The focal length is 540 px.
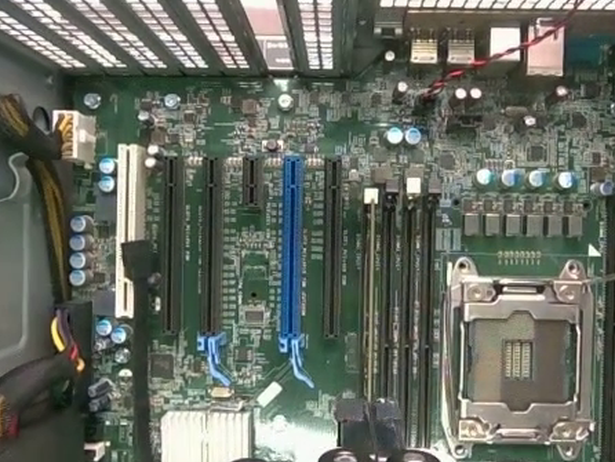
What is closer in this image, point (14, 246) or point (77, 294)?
point (14, 246)

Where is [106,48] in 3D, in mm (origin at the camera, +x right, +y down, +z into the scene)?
(-89, -81, 245)

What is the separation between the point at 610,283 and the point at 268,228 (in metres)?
0.18

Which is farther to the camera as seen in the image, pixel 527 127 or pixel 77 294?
pixel 77 294

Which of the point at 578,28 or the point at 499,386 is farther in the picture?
the point at 499,386

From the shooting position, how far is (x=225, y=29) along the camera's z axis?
0.22 meters

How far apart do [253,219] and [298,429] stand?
0.11 metres

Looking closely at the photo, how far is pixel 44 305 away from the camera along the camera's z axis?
27.6 cm

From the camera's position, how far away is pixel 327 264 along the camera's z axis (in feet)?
0.89

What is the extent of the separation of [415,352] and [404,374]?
0.041ft

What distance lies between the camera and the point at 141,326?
275 mm

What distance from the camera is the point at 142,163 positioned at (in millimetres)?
278

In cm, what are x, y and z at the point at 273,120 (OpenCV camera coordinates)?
(-1.7, -5.7, 28.2)

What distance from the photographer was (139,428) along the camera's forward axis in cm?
28.1

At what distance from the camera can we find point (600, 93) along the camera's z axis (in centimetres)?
27.3

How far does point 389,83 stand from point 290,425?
0.18 metres

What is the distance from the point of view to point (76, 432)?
25.7cm

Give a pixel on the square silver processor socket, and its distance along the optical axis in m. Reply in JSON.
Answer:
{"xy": [513, 357], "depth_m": 0.272}
